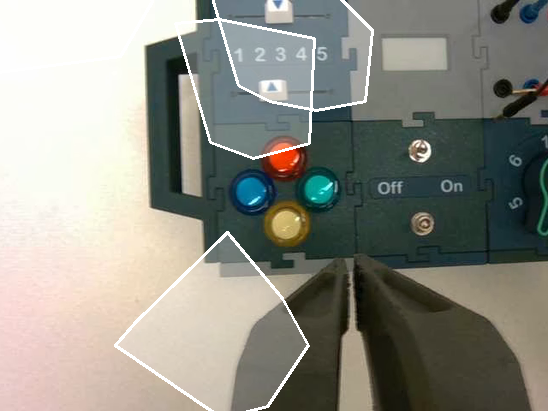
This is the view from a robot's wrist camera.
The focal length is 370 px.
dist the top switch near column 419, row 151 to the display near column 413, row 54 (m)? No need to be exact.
~0.07 metres
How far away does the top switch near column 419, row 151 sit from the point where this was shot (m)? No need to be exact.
~0.28 metres
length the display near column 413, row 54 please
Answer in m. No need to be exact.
~0.05 metres
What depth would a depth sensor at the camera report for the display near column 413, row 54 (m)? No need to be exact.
~0.28 metres
